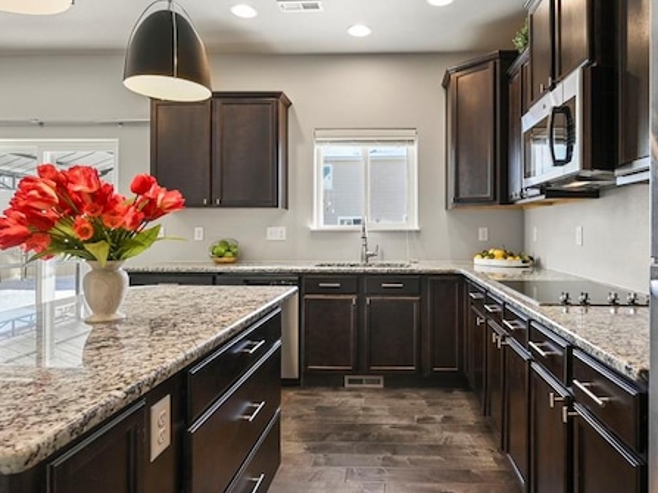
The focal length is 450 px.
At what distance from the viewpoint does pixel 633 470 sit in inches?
38.7

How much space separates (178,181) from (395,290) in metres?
2.07

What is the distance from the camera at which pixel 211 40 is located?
4005 mm

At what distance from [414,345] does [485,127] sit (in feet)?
5.91

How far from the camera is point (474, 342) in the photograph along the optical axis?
3028 millimetres

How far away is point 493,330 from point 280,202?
2192 millimetres

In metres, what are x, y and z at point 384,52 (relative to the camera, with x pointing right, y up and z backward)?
(0.52, 1.79, -4.05)

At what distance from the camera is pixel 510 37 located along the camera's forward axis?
11.9ft

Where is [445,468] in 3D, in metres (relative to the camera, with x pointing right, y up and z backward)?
(0.61, -1.15, -2.34)

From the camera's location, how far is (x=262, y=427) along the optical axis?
189cm

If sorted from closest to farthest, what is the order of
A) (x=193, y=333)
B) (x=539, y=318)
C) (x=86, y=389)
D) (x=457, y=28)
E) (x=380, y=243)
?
(x=86, y=389) < (x=193, y=333) < (x=539, y=318) < (x=457, y=28) < (x=380, y=243)

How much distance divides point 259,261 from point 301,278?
0.84 metres

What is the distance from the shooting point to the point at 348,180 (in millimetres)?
4253

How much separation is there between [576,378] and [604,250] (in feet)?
4.47

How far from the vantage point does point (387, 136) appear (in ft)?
13.5

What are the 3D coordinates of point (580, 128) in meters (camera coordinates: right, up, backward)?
(1.00, 0.47, -1.68)

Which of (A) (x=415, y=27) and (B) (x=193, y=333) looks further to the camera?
(A) (x=415, y=27)

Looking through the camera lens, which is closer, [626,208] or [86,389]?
[86,389]

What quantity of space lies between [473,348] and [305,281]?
4.51ft

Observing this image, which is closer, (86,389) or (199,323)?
(86,389)

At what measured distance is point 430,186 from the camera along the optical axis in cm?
412

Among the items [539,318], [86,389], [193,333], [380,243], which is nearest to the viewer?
[86,389]

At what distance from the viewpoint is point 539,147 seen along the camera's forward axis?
2.24 m
